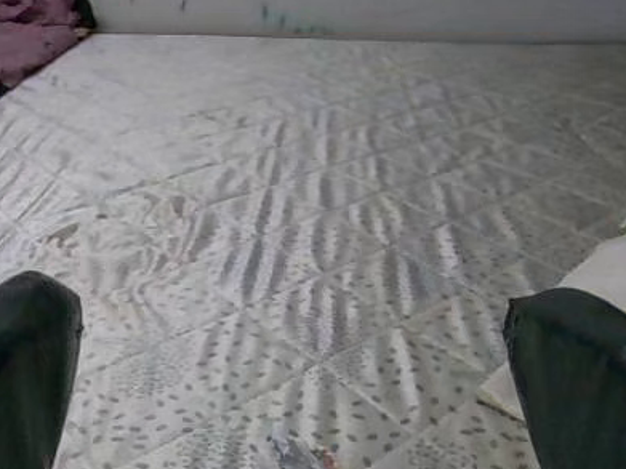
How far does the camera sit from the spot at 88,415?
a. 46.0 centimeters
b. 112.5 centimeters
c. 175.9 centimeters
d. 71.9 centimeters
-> a
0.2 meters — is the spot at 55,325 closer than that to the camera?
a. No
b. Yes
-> b
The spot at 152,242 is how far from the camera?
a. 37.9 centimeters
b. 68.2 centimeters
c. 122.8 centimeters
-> b
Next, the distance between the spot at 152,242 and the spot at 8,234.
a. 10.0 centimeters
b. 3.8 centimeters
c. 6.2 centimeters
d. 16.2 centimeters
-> d
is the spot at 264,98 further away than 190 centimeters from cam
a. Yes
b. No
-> b
